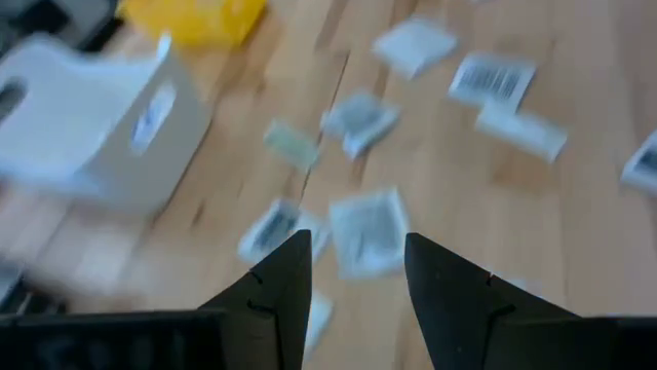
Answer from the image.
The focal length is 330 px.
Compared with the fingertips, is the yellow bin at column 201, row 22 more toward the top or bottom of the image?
The yellow bin at column 201, row 22 is nearer the top of the image than the fingertips.
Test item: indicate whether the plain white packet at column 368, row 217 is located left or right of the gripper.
I'd say right.
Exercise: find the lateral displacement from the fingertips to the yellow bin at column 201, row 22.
6.0 inches left or so.
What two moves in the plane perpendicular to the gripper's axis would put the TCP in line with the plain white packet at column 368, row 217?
Shift 0.6 inches right and 1.8 inches down.
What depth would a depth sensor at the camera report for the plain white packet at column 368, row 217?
That's 9.3 inches.
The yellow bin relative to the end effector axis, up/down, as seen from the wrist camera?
You need 4.0 inches up.
